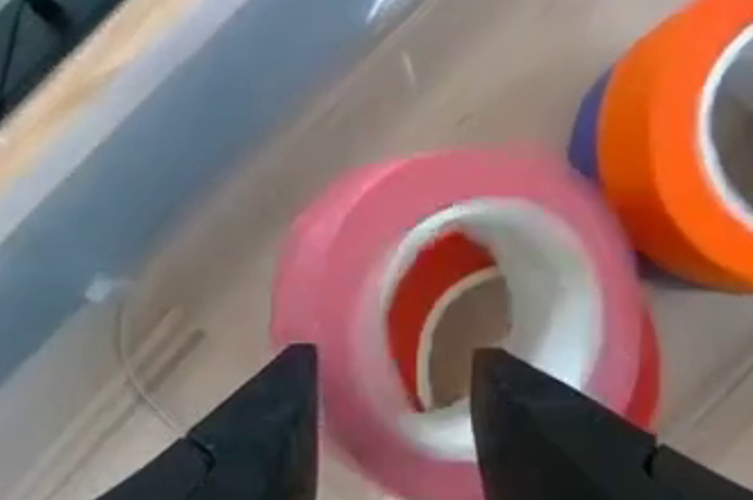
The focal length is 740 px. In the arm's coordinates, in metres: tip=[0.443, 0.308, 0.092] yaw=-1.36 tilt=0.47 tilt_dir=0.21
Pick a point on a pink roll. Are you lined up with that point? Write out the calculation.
Pink roll: at (462, 326)
Spot straight below the gripper: (388, 387)
Offset right in the picture ≈ 0.020 m
Offset up in the picture ≈ 0.013 m
Picture right, in the arm's axes = (cos(yaw), sin(yaw)) = (cos(-1.36), sin(-1.36)) = (0.209, -0.978)
Picture up, in the arm's axes = (-sin(yaw), cos(yaw)) = (0.978, 0.209)
Move = offset right · picture right + offset up · picture up = 0.020 · (0.209, -0.978) + 0.013 · (0.978, 0.209) = (0.017, -0.017) m
Target = tip + move = (0.443, 0.308) + (0.017, -0.017) = (0.460, 0.291) m
Length of the move = √(0.017² + (-0.017)²) = 0.024 m
Lined up (within 0.02 m)? 0.024 ≥ 0.02, so no
